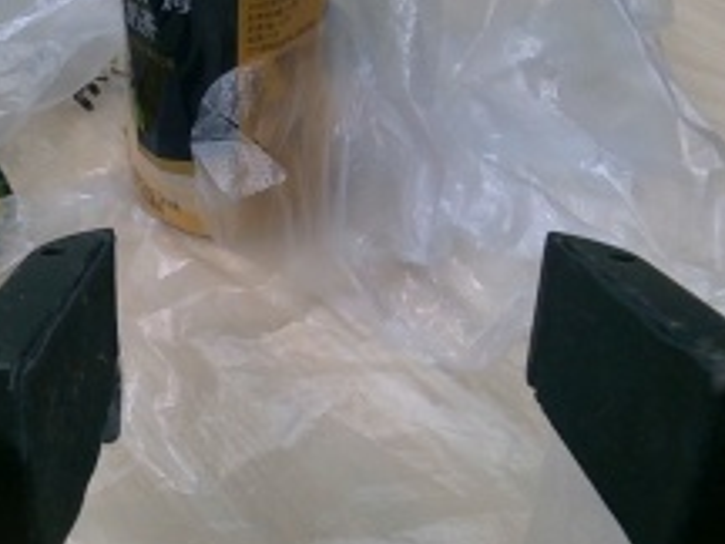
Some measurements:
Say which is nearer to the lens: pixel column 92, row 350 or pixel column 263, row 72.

Pixel column 92, row 350.

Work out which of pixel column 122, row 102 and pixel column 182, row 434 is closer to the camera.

Pixel column 182, row 434.

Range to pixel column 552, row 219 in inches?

8.0 inches.

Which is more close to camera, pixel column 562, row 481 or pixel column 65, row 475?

Pixel column 65, row 475.

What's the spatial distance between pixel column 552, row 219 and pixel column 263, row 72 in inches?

3.5 inches.

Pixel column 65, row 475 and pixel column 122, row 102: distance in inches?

7.0 inches.

